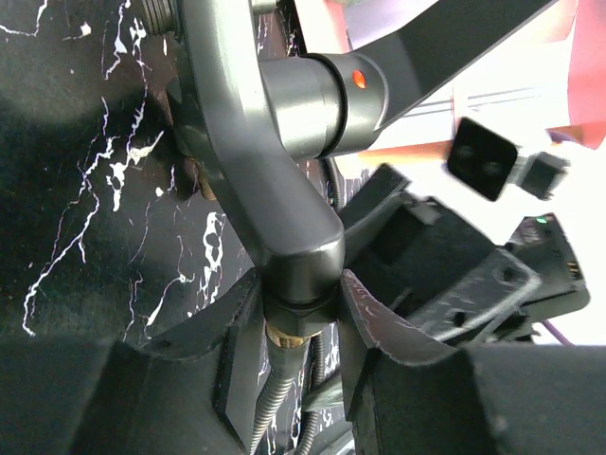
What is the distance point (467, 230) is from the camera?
0.20m

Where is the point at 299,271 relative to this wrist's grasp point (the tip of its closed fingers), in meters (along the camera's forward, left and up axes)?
(-0.027, 0.000, 0.006)

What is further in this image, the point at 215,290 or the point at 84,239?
the point at 215,290

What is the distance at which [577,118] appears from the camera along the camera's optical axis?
1.690ft

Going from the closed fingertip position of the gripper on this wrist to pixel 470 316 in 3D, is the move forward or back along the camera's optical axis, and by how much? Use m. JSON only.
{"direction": "forward", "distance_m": 0.024}

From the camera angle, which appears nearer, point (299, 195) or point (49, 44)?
point (299, 195)

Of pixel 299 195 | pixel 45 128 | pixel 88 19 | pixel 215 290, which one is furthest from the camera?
pixel 215 290

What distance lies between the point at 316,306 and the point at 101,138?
144mm

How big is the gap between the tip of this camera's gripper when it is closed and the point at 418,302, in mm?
84

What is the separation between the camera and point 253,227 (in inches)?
4.91

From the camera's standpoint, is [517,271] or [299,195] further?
[517,271]

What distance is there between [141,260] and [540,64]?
34.37 inches

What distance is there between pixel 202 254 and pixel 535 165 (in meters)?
0.21

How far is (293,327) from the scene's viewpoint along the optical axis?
0.14 meters

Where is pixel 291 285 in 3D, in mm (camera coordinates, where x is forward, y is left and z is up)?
(126, 5, -19)

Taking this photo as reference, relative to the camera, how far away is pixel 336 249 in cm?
12.3

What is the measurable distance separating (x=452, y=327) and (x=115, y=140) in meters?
0.20

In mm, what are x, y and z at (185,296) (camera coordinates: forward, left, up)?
(243, 79, -43)

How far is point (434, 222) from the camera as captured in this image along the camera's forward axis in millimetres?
211

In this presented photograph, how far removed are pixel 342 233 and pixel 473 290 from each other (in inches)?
3.59

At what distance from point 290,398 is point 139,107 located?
1.021 feet

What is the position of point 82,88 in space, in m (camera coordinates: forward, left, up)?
(0.180, 0.109, 0.070)

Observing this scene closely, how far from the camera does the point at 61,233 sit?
166 millimetres

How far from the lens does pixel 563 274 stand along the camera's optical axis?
0.775ft

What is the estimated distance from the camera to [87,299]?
0.18m

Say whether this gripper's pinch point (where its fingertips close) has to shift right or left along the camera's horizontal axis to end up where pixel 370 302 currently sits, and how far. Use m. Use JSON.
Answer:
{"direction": "right", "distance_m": 0.021}

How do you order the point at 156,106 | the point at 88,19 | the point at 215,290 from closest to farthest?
the point at 88,19
the point at 156,106
the point at 215,290
